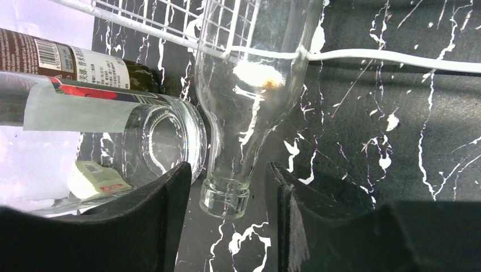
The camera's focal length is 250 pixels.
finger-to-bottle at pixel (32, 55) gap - 17.1 centimetres
